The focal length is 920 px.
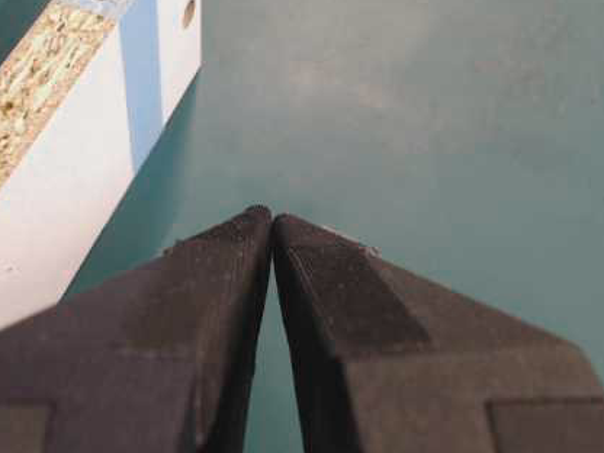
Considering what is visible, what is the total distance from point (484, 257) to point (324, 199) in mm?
35

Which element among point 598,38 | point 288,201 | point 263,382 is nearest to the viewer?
point 263,382

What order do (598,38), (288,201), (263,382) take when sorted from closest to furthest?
(263,382), (288,201), (598,38)

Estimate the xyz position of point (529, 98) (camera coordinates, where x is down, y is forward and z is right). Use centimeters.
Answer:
(-3.0, 21.8, 5.3)

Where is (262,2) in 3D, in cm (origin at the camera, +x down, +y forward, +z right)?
(-5.5, 22.7, -1.0)

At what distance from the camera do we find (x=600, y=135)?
0.21m

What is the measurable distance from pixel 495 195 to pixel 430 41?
1.83 inches

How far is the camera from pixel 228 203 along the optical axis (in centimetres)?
19.2

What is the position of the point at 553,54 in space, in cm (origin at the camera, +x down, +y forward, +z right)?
(-4.2, 22.7, 6.1)

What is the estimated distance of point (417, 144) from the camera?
0.679 ft

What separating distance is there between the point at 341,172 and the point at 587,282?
5.5 cm

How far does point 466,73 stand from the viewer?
0.22 metres

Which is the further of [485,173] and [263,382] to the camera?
[485,173]

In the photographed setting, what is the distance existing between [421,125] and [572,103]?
1.47 inches

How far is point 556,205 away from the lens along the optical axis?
20.1 cm

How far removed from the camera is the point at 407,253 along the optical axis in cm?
19.0

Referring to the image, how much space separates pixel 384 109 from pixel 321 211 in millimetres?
33

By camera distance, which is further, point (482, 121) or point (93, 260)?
point (482, 121)

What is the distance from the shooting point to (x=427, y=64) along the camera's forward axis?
0.725 ft

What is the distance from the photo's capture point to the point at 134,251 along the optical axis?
182 millimetres

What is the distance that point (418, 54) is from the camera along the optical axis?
0.730 feet

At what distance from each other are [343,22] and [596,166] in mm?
68
